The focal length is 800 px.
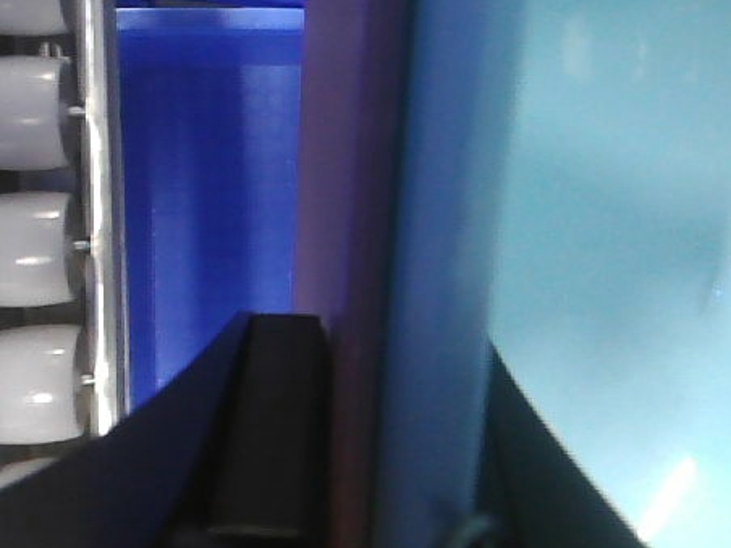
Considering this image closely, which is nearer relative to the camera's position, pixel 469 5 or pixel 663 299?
pixel 469 5

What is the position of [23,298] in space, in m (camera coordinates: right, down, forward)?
(-0.090, 0.006, 0.212)

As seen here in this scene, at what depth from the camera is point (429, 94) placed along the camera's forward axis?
0.256 feet

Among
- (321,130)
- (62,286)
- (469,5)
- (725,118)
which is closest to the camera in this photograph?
(469,5)

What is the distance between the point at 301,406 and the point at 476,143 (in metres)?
0.037

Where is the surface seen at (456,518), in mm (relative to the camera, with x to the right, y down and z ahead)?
(9, 23, 79)

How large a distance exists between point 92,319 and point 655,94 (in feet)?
0.518

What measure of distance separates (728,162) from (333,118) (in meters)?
0.102

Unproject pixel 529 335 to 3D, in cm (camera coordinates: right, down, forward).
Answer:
(3.3, 1.2, 16.6)

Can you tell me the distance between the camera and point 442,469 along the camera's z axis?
8.1 cm

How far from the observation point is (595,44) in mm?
149

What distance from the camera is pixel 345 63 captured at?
88mm

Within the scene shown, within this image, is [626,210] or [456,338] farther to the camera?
[626,210]

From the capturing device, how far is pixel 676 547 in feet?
0.590

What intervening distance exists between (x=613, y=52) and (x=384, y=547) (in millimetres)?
104

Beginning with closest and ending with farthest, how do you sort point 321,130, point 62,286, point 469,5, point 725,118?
1. point 469,5
2. point 321,130
3. point 725,118
4. point 62,286

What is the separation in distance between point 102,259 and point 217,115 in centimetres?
45.6

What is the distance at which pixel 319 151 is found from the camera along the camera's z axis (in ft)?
0.332

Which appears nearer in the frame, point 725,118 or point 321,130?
point 321,130

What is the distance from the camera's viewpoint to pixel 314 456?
3.41 inches

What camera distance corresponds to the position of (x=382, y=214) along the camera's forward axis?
0.285 ft

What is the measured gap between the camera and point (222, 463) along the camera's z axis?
0.083 meters
